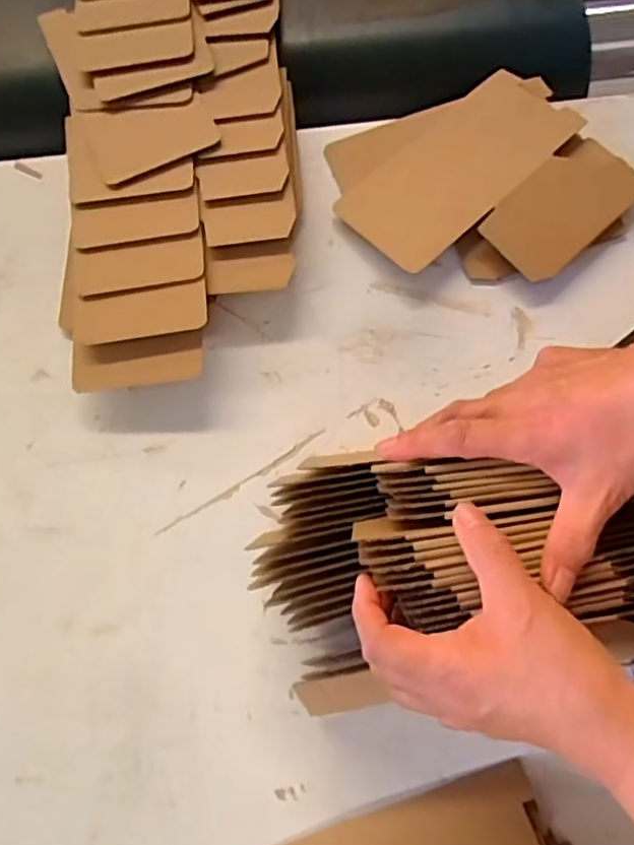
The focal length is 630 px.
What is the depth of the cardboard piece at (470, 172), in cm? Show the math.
Opposite edges: (359, 236), (539, 81)
Actual size ≈ 23.1 cm
Size in the image = √((539 - 359)² + (236 - 81)²) = 238 px
Depth = focal length × actual size / size in the image = 630 × 23.1 / 238 = 61.1 cm
